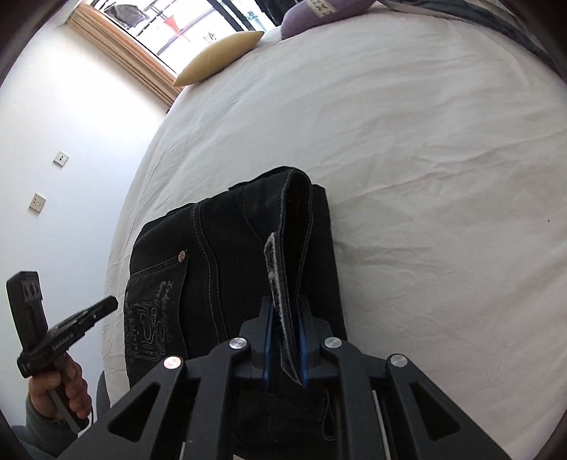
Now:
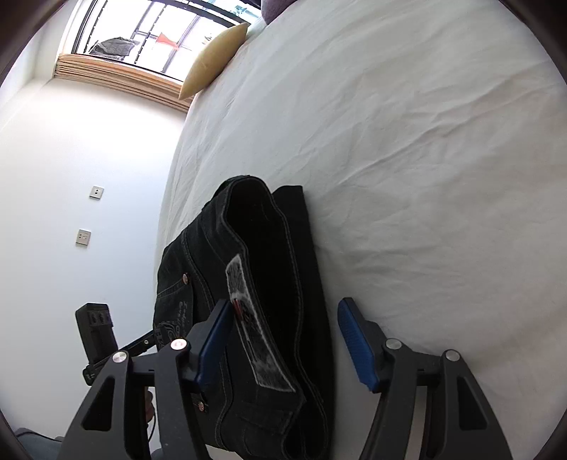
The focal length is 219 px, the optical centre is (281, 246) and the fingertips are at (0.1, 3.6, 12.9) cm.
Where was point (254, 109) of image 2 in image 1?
[267, 116]
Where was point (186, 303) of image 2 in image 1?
[171, 283]
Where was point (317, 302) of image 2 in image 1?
[334, 285]
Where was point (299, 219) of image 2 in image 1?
[326, 214]
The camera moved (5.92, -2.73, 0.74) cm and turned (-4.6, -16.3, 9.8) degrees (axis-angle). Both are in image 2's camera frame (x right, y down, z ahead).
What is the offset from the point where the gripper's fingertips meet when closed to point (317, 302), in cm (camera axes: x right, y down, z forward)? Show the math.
Match in image 1: (334, 285)
Lens distortion: small
With the camera's turn undone = (334, 285) rotated by (4.6, 16.3, -9.8) degrees = (411, 254)
Parallax in x = 411 - 317 = 94 px
Pixels from centre = 411 - 281 = 130 px
Depth = (focal length × move right - pixels from centre × move ahead) / parallax = (219 × 5.92 - 130 × 0.74) / 94 = (1296.48 - 96.2) / 94 = 1200.28 / 94 = 12.8 cm
Right of the camera ≈ 2.2 cm
Down from the camera ≈ 3.4 cm
From the fingertips = (right, down, depth) - fingertips = (2.2, 3.4, 12.8) - (0.1, 3.6, 12.9) = (2.1, -0.2, -0.1) cm
If I closed now, would that point be between the fingertips? maybe
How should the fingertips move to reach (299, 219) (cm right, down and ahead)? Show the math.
Match in image 1: (326, 214)
Lens distortion: small
With the camera's turn undone = (326, 214) rotated by (4.6, 16.3, -9.8) degrees = (389, 177)
Parallax in x = 389 - 299 = 90 px
Pixels from centre = 389 - 281 = 108 px
Depth = (focal length × move right - pixels from centre × move ahead) / parallax = (219 × 5.92 - 108 × 0.74) / 90 = (1296.48 - 79.92) / 90 = 1216.56 / 90 = 13.5 cm
Right of the camera = (x - centre x) × depth / focal length = (299 - 281) × 13.5 / 219 = 1.1 cm
Down from the camera = (y - centre y) × depth / focal length = (219 - 246) × 13.5 / 219 = -1.7 cm
From the fingertips = (right, down, depth) - fingertips = (1.1, -1.7, 13.5) - (0.1, 3.6, 12.9) = (1.0, -5.3, 0.6) cm
If I closed now, would that point be between the fingertips? no
